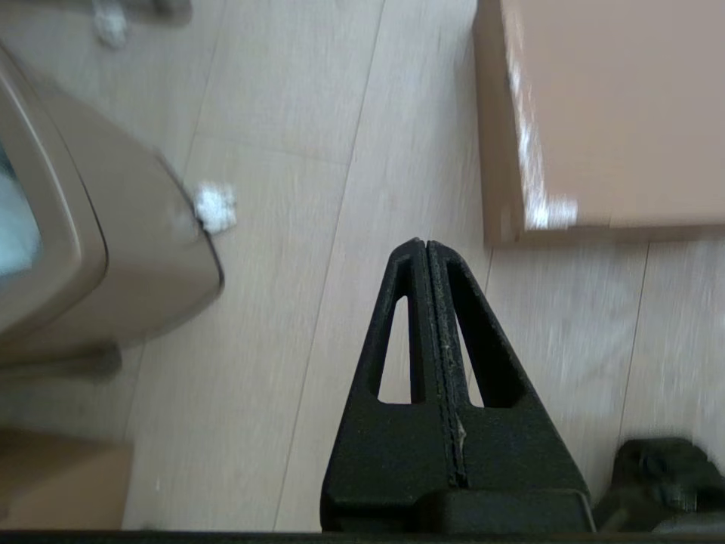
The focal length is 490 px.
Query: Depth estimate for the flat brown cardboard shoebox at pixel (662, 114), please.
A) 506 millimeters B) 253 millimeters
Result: A) 506 millimeters
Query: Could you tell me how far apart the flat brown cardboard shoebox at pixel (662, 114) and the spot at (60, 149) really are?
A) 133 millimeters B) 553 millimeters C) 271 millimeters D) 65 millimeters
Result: B) 553 millimeters
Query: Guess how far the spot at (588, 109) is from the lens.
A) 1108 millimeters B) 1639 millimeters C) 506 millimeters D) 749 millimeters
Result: C) 506 millimeters
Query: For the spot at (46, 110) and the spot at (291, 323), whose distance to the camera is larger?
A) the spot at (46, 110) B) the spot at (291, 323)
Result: B) the spot at (291, 323)
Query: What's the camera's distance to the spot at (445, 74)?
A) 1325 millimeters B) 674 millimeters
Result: B) 674 millimeters
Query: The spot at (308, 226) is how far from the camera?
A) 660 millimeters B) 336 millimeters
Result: A) 660 millimeters
